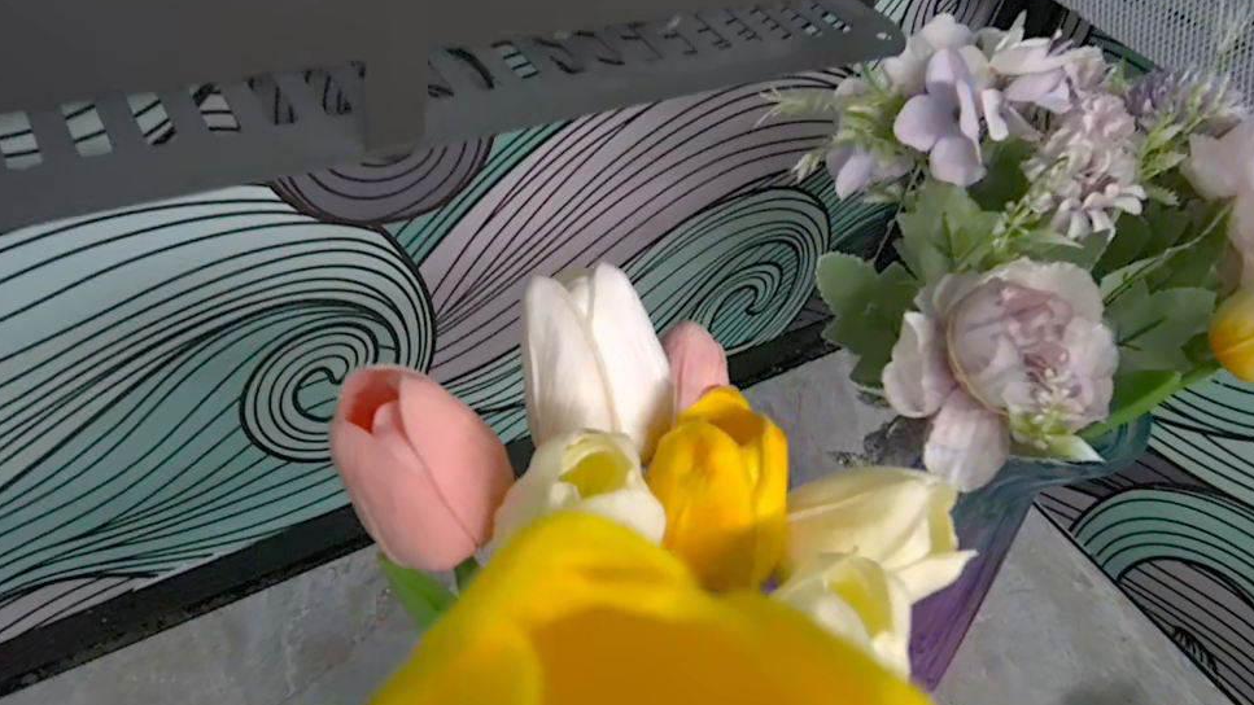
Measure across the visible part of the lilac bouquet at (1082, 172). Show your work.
True span ~ 13.9 cm
Edges: (1034, 38), (1165, 398)
Apparent span = sqrt((1165 - 1034)**2 + (398 - 38)**2) = 383 px
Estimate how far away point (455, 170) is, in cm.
44.6
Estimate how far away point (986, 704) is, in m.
0.521
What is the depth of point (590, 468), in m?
0.166
